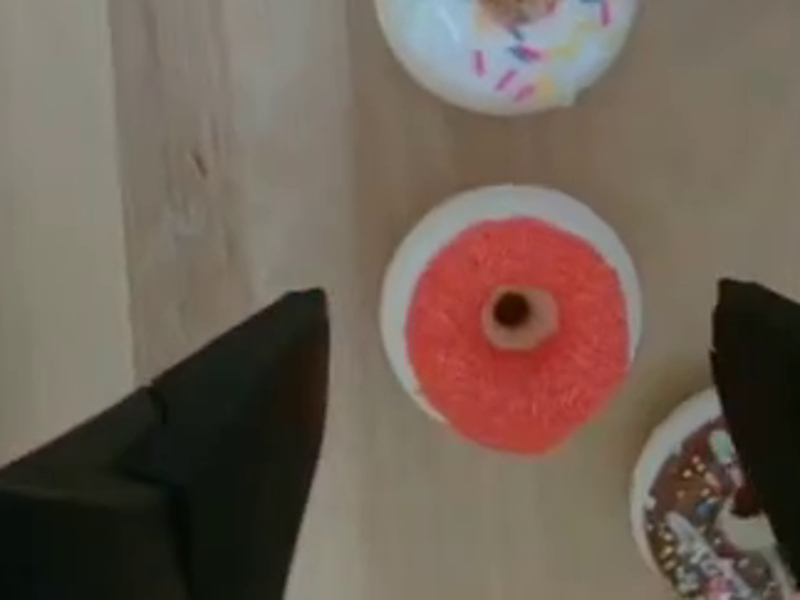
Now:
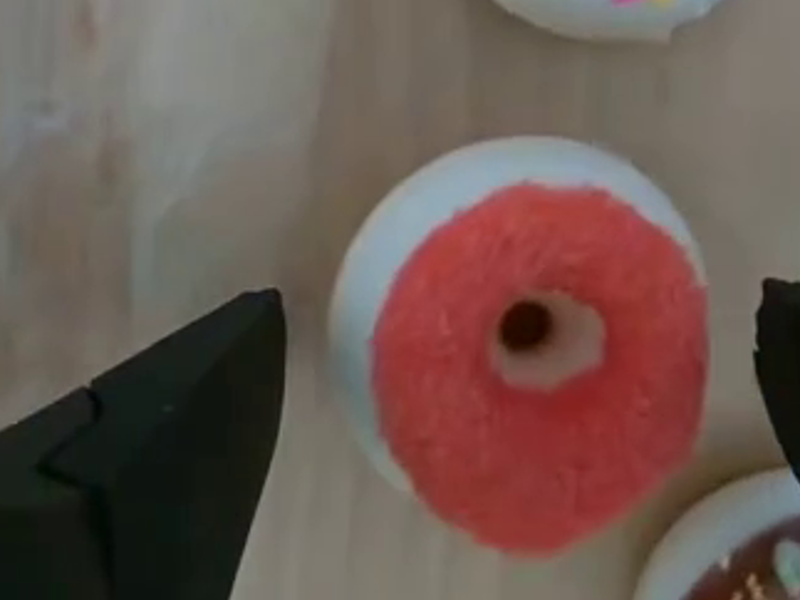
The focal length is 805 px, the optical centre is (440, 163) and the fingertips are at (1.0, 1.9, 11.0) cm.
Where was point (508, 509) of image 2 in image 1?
[508, 426]
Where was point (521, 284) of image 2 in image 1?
[490, 286]
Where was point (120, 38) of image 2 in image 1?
[222, 169]
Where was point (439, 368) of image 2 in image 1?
[448, 345]
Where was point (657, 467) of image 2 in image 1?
[603, 390]
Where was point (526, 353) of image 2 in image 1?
[516, 325]
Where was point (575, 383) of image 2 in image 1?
[545, 342]
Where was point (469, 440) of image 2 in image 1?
[475, 386]
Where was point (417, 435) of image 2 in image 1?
[441, 387]
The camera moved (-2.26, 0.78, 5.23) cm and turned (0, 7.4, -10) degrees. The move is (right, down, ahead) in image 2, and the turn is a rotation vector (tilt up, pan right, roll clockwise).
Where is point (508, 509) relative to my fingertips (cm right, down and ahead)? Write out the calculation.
Match in image 1: (508, 426)
Lens distortion: small
Corrected for the turn = (508, 426) rotated by (0, -7.4, 10) degrees = (358, 425)
Parallax in x = 358 − 508 = -150 px
Pixels from centre = 358 − 440 = -82 px
Depth = (focal length × move right − pixels from centre × move ahead) ÷ parallax = (805 × (-2.26) − (-82) × 5.23) ÷ (-150) = (-1819.3 − (-428.86)) ÷ (-150) = -1390.44 ÷ (-150) = 9.3 cm
Right of the camera = (x − centre x) × depth ÷ focal length = (508 − 440) × 9.3 ÷ 805 = 0.8 cm
Down from the camera = (y − centre y) × depth ÷ focal length = (509 − 163) × 9.3 ÷ 805 = 4.0 cm
Offset = (right, down, depth) − fingertips = (0.8, 4.0, 9.3) − (1.0, 1.9, 11.0) = (-0.2, 2.1, -1.7) cm
Between the fingers? maybe
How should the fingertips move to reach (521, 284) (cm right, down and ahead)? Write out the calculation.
Match in image 1: (490, 286)
Lens distortion: small
Corrected for the turn = (490, 286) rotated by (0, -7.4, 10) degrees = (364, 284)
Parallax in x = 364 − 521 = -157 px
Pixels from centre = 364 − 440 = -76 px
Depth = (focal length × move right − pixels from centre × move ahead) ÷ parallax = (805 × (-2.26) − (-76) × 5.23) ÷ (-157) = (-1819.3 − (-397.48)) ÷ (-157) = -1421.82 ÷ (-157) = 9.1 cm
Right of the camera = (x − centre x) × depth ÷ focal length = (521 − 440) × 9.1 ÷ 805 = 0.9 cm
Down from the camera = (y − centre y) × depth ÷ focal length = (284 − 163) × 9.1 ÷ 805 = 1.4 cm
Offset = (right, down, depth) − fingertips = (0.9, 1.4, 9.1) − (1.0, 1.9, 11.0) = (-0.1, -0.5, -1.9) cm
Between the fingers? maybe
